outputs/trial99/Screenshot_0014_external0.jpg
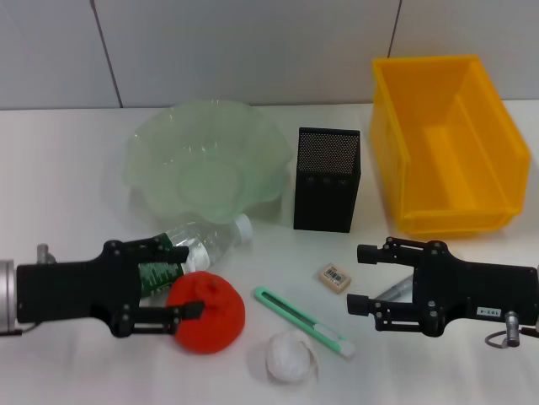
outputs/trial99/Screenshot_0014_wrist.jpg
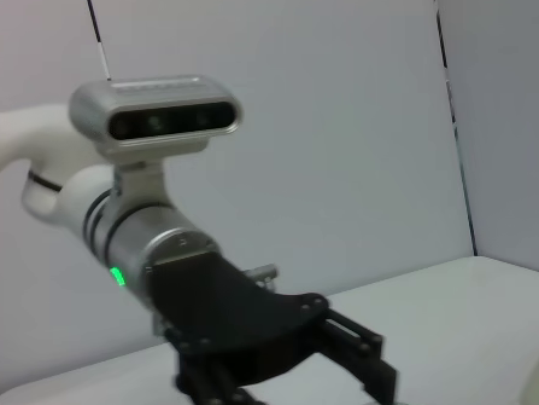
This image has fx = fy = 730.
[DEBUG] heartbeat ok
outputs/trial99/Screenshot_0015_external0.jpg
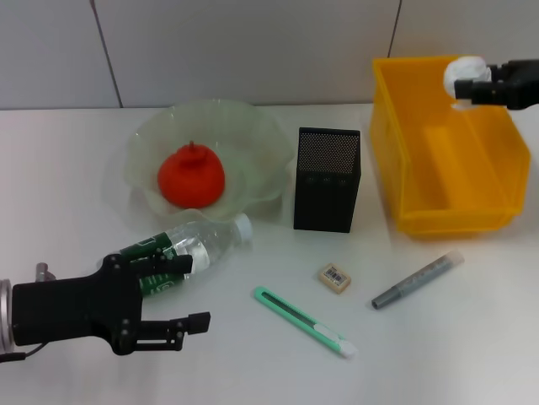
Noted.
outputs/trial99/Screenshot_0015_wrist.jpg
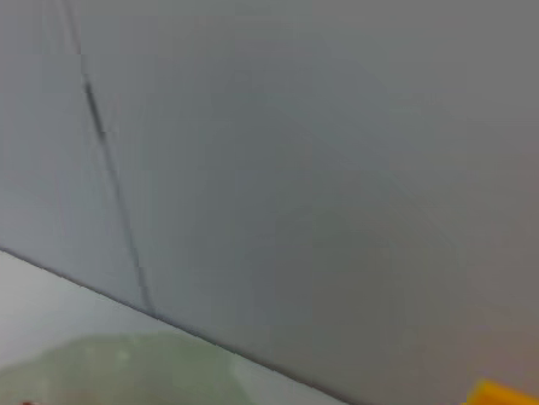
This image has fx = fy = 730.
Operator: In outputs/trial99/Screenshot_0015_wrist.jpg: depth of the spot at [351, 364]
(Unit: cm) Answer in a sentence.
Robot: It's roughly 48.6cm from the lens.
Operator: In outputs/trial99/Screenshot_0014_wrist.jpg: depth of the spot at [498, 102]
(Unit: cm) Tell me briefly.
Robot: Around 80.9cm.
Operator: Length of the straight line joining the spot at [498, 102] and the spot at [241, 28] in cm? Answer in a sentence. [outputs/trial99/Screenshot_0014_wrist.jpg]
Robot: It's about 30.0cm.
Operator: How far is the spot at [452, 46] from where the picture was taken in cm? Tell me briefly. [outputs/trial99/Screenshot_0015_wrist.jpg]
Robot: About 33.8cm from the camera.
